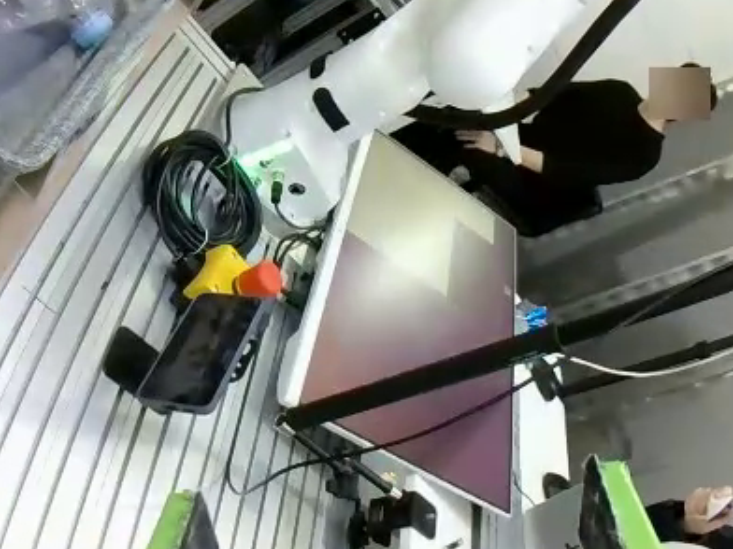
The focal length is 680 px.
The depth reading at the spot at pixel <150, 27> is 46.7 cm.
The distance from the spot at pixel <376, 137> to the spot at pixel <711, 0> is 279.7 cm.
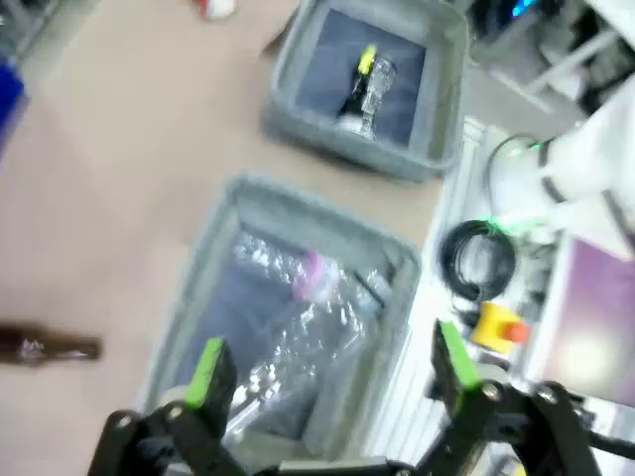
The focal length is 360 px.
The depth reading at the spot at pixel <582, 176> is 44.2 cm.
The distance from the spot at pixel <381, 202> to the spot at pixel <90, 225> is 36.0 cm.
